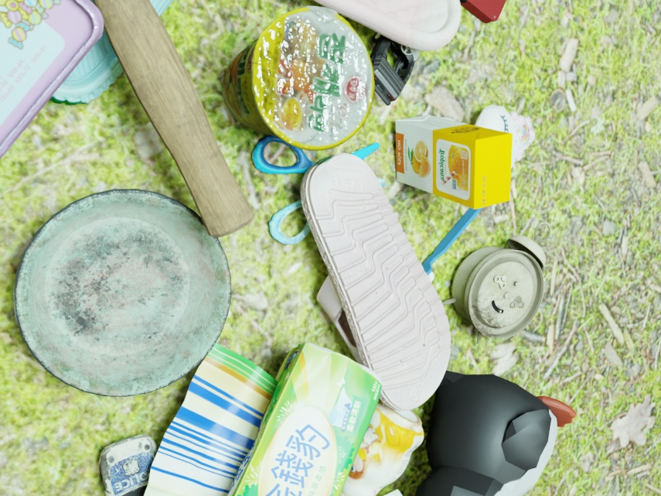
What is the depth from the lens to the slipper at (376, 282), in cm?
64.8
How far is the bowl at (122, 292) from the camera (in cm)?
54.6
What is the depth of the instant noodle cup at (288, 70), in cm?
55.1
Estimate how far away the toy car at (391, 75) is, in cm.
62.3
